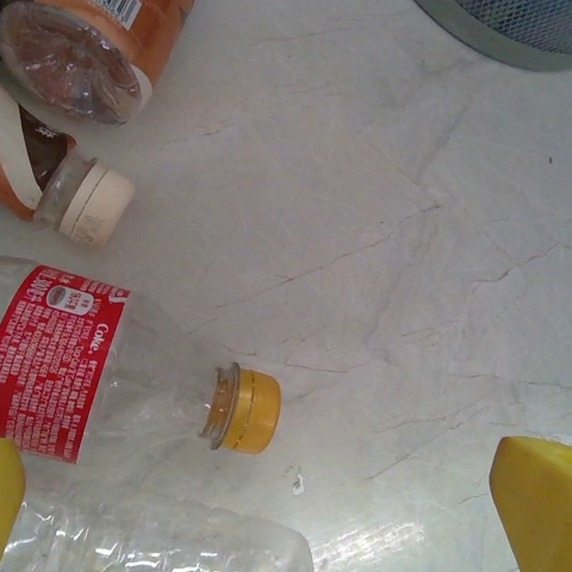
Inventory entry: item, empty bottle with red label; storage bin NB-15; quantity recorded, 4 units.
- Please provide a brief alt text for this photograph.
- Several bottles lying on a pale, veined surface
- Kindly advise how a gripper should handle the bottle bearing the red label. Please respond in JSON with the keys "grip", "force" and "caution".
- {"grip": "around the body or the neck", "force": "gentle", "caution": "the thin walls may buckle and the bottle may roll"}
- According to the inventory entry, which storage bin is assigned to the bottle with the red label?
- Storage bin NB-15
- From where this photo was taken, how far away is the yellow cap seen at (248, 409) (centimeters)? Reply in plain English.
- The camera's distance to the yellow cap seen at (248, 409) comes out to 16.2 centimeters.
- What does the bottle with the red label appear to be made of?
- It appears to be made of thin, transparent plastic.
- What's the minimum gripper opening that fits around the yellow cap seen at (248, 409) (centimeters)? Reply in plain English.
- The yellow cap seen at (248, 409) measures 1.6 centimeters across.
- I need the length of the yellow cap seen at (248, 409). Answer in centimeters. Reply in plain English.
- Taking its longest dimension, the yellow cap seen at (248, 409) measures about 2.8 centimeters.
